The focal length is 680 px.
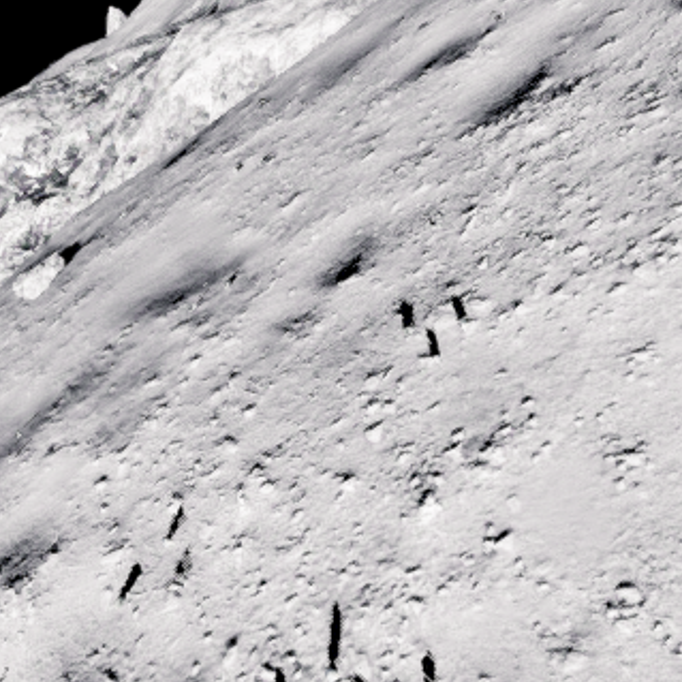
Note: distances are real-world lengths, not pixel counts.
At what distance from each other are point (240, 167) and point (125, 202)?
216cm

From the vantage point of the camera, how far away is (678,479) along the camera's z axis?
2.12m

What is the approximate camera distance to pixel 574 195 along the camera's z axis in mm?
3142

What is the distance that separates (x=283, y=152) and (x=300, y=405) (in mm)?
2737

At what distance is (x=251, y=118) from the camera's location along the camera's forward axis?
6280mm

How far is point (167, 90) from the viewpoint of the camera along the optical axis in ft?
26.0

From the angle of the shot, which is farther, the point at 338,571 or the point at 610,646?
the point at 338,571

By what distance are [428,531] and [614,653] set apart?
0.63m

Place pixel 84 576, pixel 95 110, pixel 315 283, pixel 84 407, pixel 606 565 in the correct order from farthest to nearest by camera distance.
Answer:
1. pixel 95 110
2. pixel 84 407
3. pixel 315 283
4. pixel 84 576
5. pixel 606 565

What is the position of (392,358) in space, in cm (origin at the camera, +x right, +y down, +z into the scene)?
(19, 7, 301)

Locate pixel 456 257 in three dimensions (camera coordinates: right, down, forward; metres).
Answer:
(0.50, -0.39, 3.26)

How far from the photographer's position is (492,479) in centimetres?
238

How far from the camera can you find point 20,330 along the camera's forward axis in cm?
590

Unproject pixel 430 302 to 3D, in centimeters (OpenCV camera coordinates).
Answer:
(37, -18, 313)

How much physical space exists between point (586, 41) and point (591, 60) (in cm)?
23

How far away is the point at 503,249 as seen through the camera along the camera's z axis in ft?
10.3

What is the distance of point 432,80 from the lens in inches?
184

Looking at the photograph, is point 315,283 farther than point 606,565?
Yes

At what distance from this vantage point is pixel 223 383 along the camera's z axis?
3.52 m

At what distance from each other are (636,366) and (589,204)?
93 cm

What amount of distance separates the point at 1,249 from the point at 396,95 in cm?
604

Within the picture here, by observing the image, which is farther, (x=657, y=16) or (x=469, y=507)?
(x=657, y=16)

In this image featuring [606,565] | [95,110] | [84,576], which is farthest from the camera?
[95,110]
